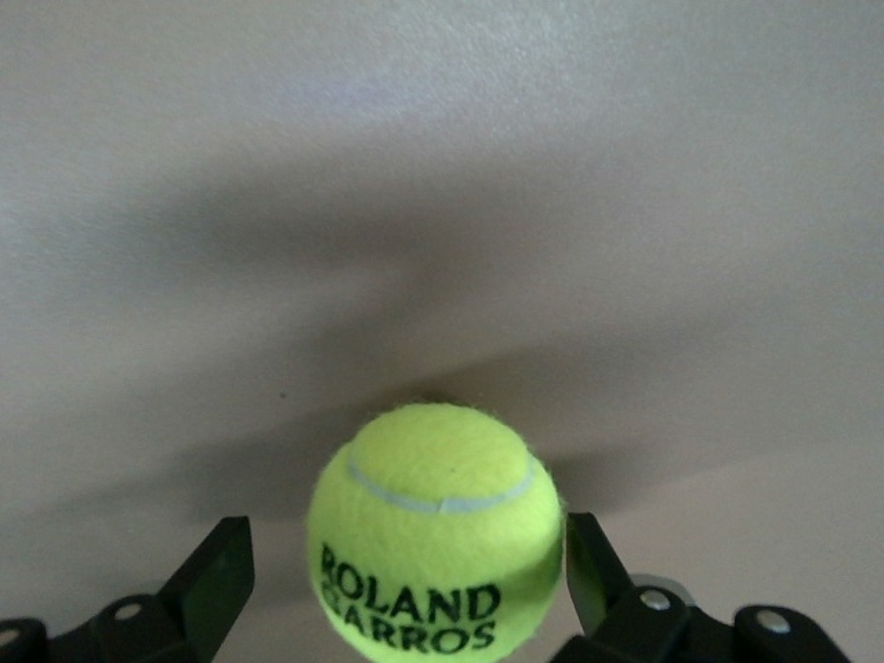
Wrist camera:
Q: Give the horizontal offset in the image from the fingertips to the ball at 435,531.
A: 0.3 inches to the right
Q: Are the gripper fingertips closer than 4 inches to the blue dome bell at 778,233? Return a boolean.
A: not visible
